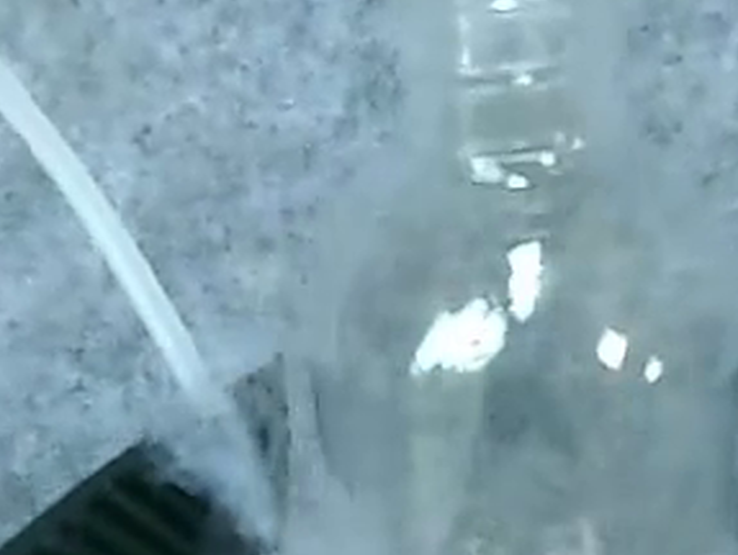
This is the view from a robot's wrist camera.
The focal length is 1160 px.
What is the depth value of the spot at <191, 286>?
The spot at <191, 286> sits about 5.4 inches away.
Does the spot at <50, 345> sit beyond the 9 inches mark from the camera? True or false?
False
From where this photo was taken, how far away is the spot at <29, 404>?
It's about 5.7 inches away.
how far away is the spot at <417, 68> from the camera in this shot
Roughly 4.8 inches.
